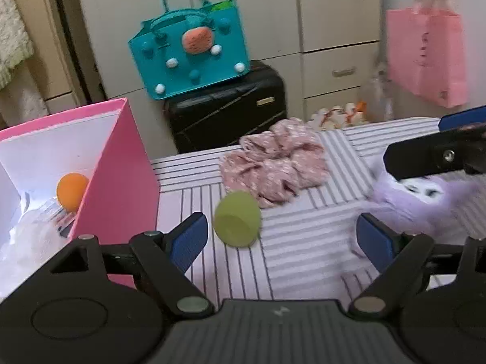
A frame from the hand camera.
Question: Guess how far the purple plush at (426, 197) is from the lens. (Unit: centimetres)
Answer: 22.5 cm

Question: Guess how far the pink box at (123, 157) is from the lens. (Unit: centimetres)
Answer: 21.4 cm

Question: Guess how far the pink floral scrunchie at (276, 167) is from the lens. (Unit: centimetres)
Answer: 26.5 cm

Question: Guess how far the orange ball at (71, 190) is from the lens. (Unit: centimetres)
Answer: 23.9 cm

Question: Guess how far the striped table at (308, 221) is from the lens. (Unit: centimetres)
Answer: 26.1 cm

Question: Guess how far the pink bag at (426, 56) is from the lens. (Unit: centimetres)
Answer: 78.3 cm

